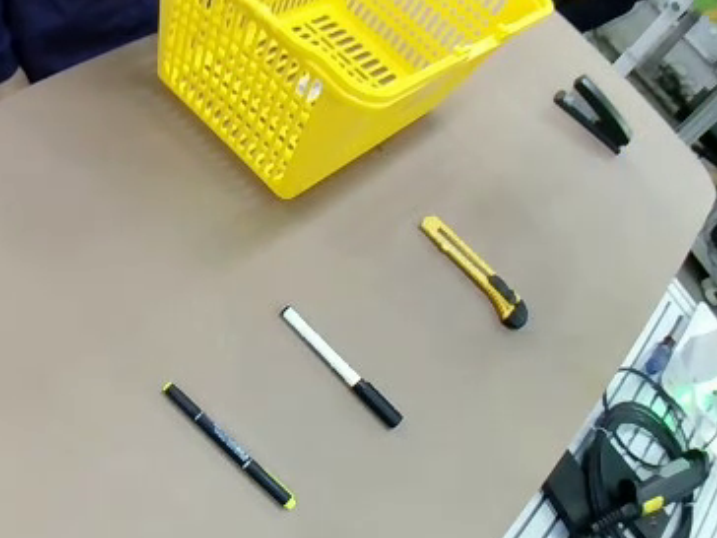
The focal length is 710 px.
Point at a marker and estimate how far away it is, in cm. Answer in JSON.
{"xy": [361, 387], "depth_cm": 59.5}
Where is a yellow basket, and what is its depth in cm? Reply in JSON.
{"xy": [327, 12], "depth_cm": 78.2}
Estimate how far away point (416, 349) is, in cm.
63.8
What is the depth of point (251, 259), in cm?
61.9
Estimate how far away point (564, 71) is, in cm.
92.9
